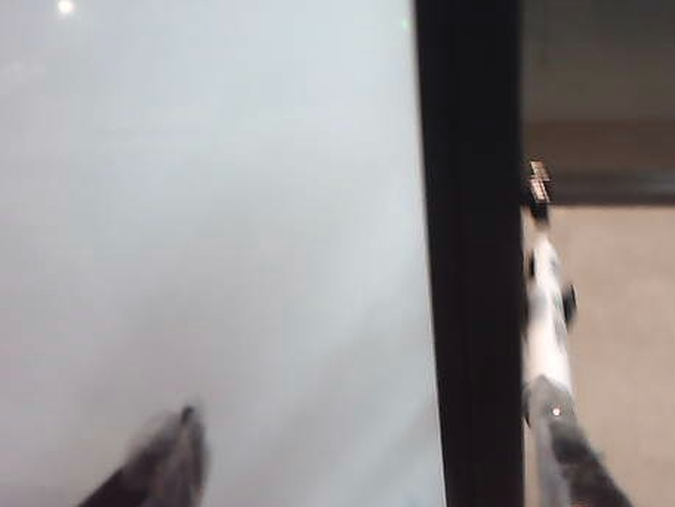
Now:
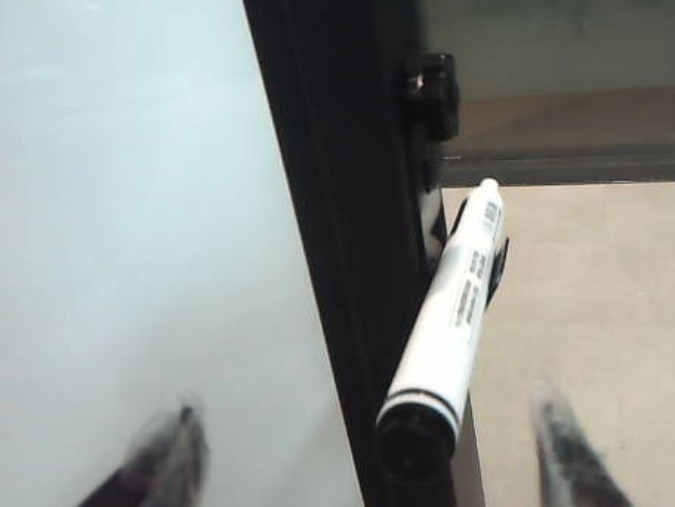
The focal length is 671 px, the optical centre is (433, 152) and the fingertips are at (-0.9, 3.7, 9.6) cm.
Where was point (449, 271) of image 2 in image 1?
[543, 310]
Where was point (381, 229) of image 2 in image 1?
[496, 278]
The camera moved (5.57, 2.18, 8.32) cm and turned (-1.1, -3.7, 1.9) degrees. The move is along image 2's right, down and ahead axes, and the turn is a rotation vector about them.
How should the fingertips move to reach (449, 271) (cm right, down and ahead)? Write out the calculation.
Same point in image 1: (543, 310)
Lens distortion: small
Corrected for the turn = (543, 310) rotated by (1.1, 3.7, -1.9) degrees = (592, 294)
Shift in x = 592 - 449 = 143 px
Pixels from centre = 592 - 433 = 159 px
Depth = (focal length × move right - pixels from centre × move ahead) / shift = (671 × 5.57 - 159 × 8.32) / 143 = (3737.47 - 1322.88) / 143 = 2414.59 / 143 = 16.9 cm
Right of the camera = (x - centre x) × depth / focal length = (449 - 433) × 16.9 / 671 = 0.4 cm
Down from the camera = (y - centre y) × depth / focal length = (271 - 152) × 16.9 / 671 = 3.0 cm
From the fingertips = (right, down, depth) - fingertips = (0.4, 3.0, 16.9) - (-0.9, 3.7, 9.6) = (1.3, -0.7, 7.3) cm
Between the fingers? no
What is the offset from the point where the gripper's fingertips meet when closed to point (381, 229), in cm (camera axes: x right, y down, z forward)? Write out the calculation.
Same point in image 1: (496, 278)
Lens distortion: small
Corrected for the turn = (496, 278) rotated by (1.1, 3.7, -1.9) degrees = (544, 263)
Shift in x = 544 - 381 = 163 px
Pixels from centre = 544 - 433 = 111 px
Depth = (focal length × move right - pixels from centre × move ahead) / shift = (671 × 5.57 - 111 × 8.32) / 163 = (3737.47 - 923.52) / 163 = 2813.95 / 163 = 17.3 cm
Right of the camera = (x - centre x) × depth / focal length = (381 - 433) × 17.3 / 671 = -1.3 cm
Down from the camera = (y - centre y) × depth / focal length = (229 - 152) × 17.3 / 671 = 2.0 cm
From the fingertips = (right, down, depth) - fingertips = (-1.3, 2.0, 17.3) - (-0.9, 3.7, 9.6) = (-0.4, -1.7, 7.7) cm
Between the fingers? no
